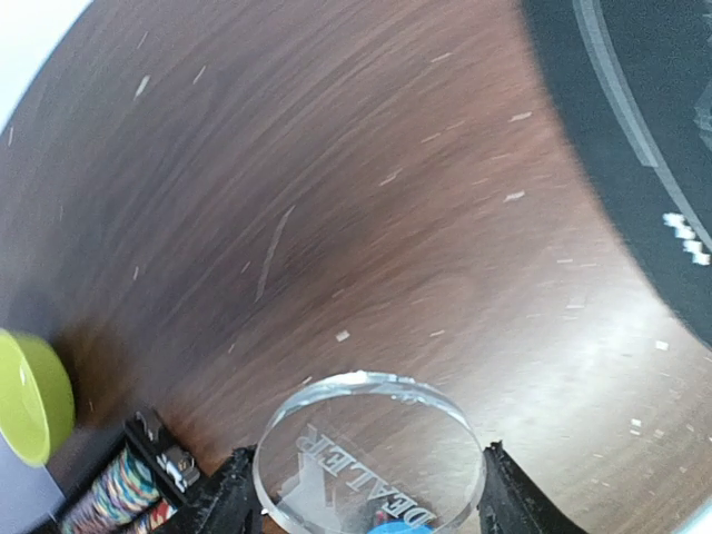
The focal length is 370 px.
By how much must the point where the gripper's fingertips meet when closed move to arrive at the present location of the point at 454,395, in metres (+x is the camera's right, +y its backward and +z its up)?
(0.048, -0.103, -0.013)

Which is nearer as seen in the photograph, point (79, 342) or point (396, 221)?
point (396, 221)

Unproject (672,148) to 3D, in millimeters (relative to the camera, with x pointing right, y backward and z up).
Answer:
(188, -168, 80)

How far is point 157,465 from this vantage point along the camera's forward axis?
0.193m

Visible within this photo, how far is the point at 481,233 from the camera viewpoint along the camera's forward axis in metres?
0.191

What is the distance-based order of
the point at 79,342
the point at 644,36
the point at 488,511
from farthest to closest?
the point at 79,342
the point at 644,36
the point at 488,511

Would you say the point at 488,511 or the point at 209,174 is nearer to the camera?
the point at 488,511

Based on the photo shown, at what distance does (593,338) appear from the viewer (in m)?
0.183

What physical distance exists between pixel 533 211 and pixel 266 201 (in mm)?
150

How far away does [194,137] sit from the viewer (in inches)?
8.49

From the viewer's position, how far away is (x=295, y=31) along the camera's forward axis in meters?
0.203

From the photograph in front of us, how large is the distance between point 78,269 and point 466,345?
289 millimetres

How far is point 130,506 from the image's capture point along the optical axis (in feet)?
0.630

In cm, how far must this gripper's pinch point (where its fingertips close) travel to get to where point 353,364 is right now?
11.2

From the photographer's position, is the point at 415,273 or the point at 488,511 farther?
the point at 415,273

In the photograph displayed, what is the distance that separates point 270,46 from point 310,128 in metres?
0.070

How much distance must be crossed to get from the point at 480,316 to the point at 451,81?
0.437 feet

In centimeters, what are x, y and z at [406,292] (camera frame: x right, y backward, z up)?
(2.1, -19.9, -0.7)

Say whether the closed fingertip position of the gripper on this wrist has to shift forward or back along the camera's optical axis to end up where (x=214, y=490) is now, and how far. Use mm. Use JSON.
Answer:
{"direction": "back", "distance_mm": 24}

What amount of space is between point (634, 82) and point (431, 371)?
21.8cm

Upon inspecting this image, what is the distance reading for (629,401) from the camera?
7.09 inches

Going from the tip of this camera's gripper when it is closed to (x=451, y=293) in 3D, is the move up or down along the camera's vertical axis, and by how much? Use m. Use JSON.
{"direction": "up", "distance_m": 0.044}

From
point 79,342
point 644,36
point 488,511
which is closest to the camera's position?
point 488,511

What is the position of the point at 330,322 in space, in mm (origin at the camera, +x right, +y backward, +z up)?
(-20, -206, -24)

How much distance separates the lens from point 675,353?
0.174m

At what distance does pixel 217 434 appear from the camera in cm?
22.1

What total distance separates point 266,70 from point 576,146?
0.192m
